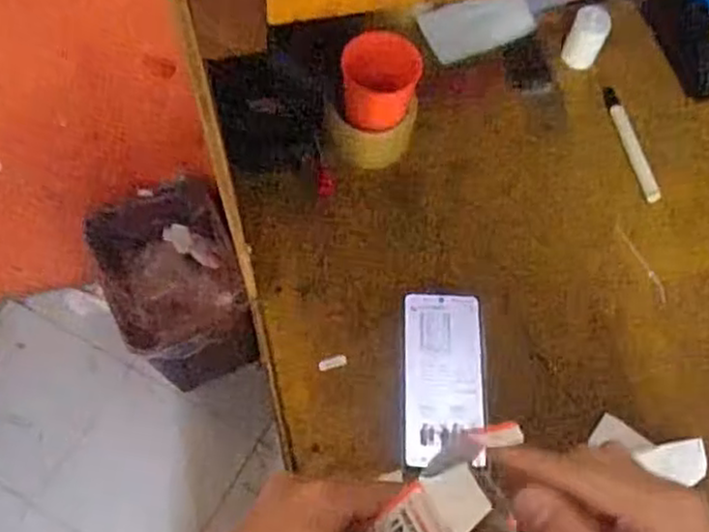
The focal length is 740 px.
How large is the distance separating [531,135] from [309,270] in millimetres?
299

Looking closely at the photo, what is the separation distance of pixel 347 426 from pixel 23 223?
108.2cm

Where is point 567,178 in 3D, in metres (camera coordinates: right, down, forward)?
(0.228, -0.094, 0.782)

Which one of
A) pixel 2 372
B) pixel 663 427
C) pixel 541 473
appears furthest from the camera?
pixel 2 372

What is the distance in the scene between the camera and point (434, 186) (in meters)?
0.774

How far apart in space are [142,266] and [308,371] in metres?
0.694

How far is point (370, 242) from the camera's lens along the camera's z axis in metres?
0.731

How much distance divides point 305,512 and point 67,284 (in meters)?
1.379

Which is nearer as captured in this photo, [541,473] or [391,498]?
[541,473]

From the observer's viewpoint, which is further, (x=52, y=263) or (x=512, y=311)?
(x=52, y=263)

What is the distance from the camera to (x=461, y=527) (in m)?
0.357

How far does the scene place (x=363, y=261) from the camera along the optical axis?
722mm

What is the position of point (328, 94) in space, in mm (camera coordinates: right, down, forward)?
(-25, -168, 725)

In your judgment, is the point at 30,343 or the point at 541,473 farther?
the point at 30,343

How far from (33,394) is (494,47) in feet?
3.750

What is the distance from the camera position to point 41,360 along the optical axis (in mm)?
1498

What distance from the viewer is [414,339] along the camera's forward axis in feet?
2.232

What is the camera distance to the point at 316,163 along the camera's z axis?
0.742m

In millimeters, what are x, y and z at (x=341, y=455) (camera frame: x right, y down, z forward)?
(-11, 167, 650)

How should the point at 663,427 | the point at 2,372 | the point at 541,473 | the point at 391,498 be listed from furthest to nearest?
1. the point at 2,372
2. the point at 663,427
3. the point at 391,498
4. the point at 541,473

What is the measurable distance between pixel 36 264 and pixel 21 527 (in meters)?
0.514

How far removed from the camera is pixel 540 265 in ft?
2.419

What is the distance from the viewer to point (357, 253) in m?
0.723
